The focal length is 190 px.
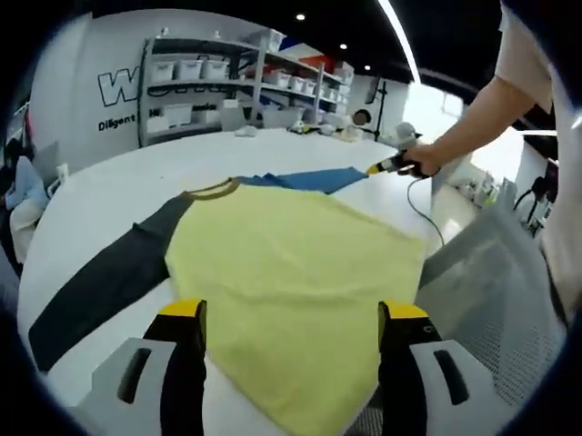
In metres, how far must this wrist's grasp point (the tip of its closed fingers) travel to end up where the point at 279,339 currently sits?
0.07

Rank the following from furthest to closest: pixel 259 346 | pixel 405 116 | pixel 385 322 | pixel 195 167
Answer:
pixel 405 116 → pixel 195 167 → pixel 259 346 → pixel 385 322

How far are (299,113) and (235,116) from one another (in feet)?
4.66

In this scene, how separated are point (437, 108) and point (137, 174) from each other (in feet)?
20.48

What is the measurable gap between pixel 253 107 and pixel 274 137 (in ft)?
5.43

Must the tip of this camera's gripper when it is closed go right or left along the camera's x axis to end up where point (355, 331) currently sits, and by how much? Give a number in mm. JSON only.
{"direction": "right", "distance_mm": 65}

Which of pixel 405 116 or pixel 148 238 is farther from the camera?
pixel 405 116

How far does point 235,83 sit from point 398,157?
233.6 cm

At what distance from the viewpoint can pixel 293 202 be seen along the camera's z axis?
0.38m

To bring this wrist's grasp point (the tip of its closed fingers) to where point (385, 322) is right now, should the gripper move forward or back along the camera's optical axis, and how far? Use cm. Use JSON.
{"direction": "back", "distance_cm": 4.2}

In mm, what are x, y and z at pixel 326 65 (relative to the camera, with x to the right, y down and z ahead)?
(825, -3902, 3798)

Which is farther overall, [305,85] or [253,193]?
[305,85]

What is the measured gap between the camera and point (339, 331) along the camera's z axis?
16.7 cm

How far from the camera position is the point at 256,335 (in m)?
0.15

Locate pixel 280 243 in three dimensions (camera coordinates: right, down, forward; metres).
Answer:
(-0.020, 0.038, 0.274)

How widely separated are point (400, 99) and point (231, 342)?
244.19 inches

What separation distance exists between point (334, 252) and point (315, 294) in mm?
82

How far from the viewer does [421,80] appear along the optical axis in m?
3.56

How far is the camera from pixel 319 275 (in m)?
0.23

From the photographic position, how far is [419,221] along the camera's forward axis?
395 mm

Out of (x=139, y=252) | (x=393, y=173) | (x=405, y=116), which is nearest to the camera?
(x=139, y=252)

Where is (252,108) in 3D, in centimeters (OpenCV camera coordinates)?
(-57.2, -146.6, 226.5)

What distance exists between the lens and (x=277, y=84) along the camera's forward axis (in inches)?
96.66

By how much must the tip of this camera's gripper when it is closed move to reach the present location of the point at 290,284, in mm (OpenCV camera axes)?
(-2, 28, 91)

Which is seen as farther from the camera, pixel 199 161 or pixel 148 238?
pixel 199 161

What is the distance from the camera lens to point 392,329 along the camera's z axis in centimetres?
7.4

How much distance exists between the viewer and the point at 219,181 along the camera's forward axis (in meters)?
0.43
